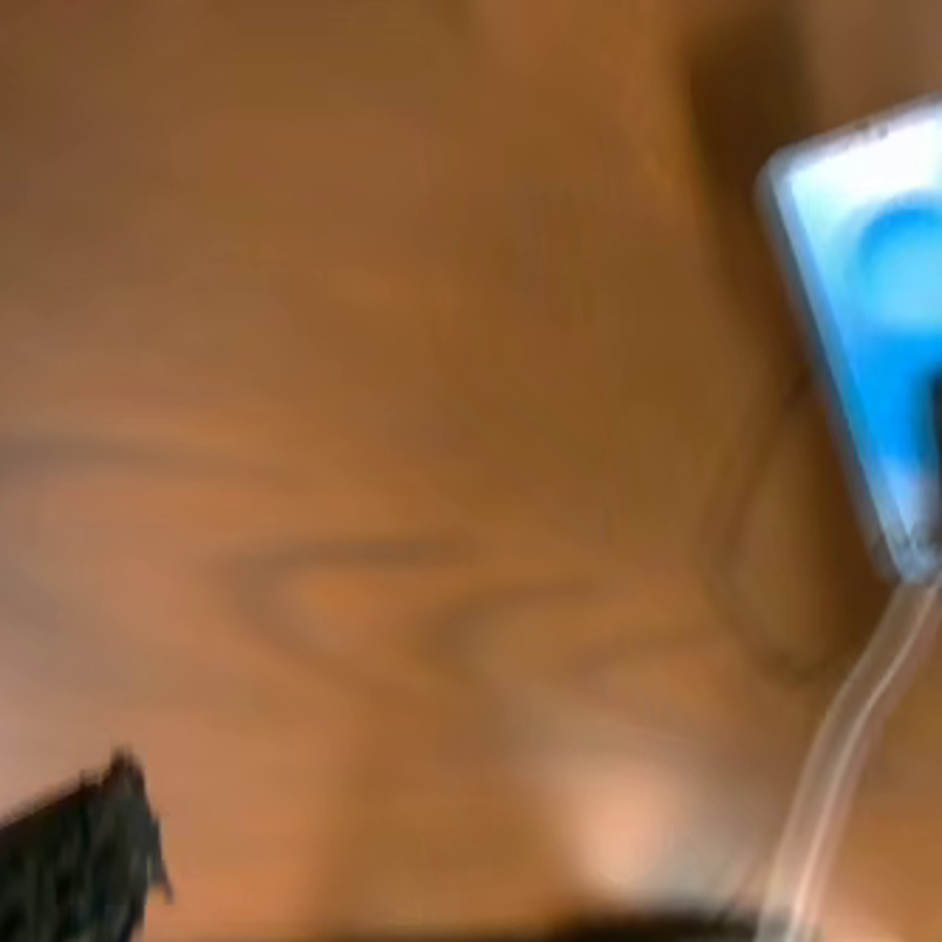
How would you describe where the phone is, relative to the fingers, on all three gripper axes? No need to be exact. 10 cm right, 3 cm up, 25 cm forward
